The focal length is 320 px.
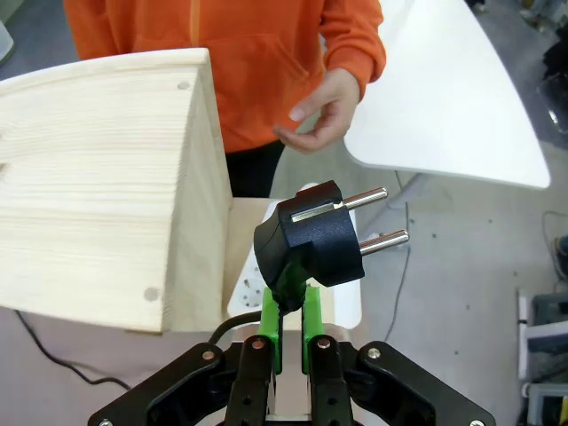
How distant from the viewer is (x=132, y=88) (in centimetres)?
20.3

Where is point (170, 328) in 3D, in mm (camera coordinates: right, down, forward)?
(-64, 61, 167)

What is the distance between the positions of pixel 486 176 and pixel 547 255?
1545 millimetres

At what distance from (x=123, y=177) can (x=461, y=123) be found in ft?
2.456

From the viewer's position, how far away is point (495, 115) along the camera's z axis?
0.696m

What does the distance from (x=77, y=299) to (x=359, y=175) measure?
1.564m

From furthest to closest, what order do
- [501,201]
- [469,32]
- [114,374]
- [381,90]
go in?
1. [501,201]
2. [469,32]
3. [381,90]
4. [114,374]

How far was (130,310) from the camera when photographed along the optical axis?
0.506 ft

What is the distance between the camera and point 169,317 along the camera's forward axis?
16.6 centimetres

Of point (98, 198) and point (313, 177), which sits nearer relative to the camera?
point (98, 198)

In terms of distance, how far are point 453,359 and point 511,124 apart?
44.94 inches

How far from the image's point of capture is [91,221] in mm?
169

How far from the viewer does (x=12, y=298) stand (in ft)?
0.486

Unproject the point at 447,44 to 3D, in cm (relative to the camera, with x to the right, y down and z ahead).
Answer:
(49.3, -53.1, 78.0)

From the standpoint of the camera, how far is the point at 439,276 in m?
1.449

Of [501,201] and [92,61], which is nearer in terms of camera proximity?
[92,61]

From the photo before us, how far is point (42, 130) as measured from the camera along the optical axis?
0.188 meters

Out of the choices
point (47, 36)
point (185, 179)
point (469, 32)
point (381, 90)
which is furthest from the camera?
point (47, 36)

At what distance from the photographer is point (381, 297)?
139.9 centimetres

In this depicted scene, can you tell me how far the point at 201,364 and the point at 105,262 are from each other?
104 mm

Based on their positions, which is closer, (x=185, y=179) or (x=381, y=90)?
(x=185, y=179)

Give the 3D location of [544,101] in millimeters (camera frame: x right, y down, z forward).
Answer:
(2302, -1053, 2026)

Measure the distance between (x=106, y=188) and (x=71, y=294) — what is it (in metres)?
0.067
